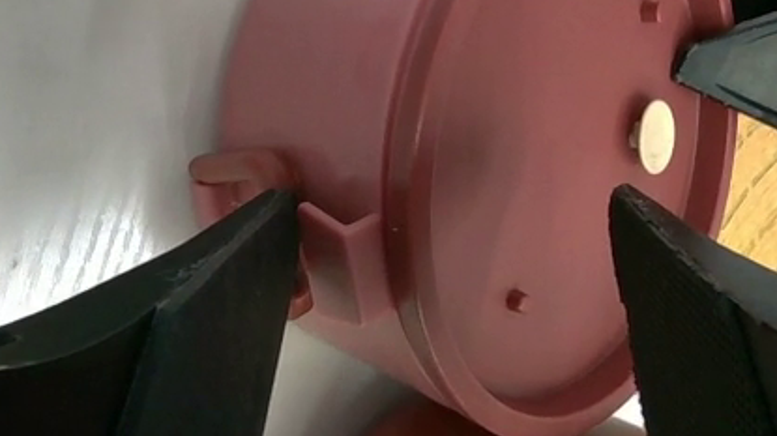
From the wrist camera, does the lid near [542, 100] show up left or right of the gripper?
Looks like right.

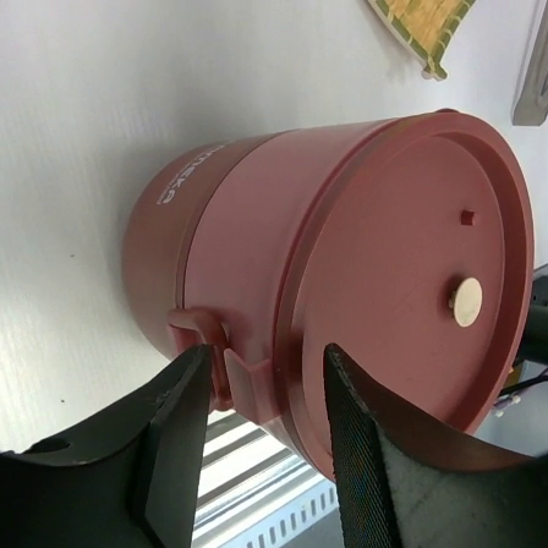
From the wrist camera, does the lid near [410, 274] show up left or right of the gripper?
Looks like right.

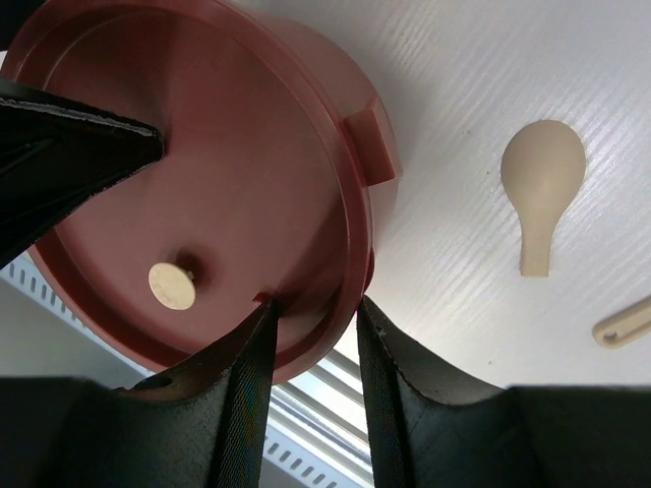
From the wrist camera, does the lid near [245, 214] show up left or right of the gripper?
Looks like left.

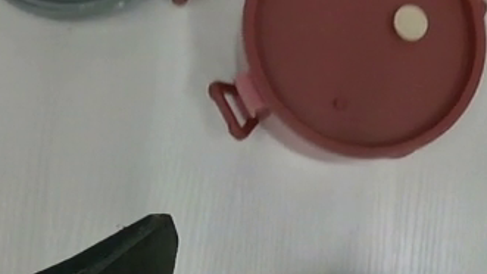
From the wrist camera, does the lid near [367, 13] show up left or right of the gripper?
Looks like right.

